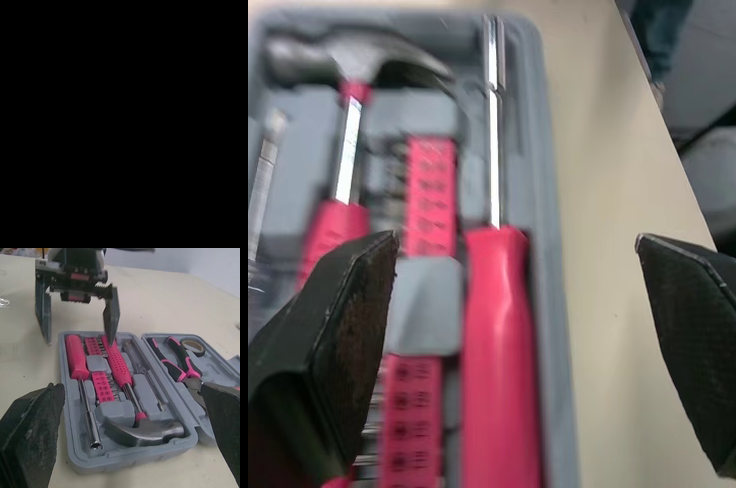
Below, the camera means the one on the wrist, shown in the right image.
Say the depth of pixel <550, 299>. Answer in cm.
13.0 cm
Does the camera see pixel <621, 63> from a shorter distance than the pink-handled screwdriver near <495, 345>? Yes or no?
no
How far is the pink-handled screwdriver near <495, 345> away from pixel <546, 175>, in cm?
7.0 cm
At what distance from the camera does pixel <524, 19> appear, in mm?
177 mm
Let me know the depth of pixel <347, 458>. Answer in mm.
68 mm
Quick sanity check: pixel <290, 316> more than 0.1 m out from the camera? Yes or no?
no
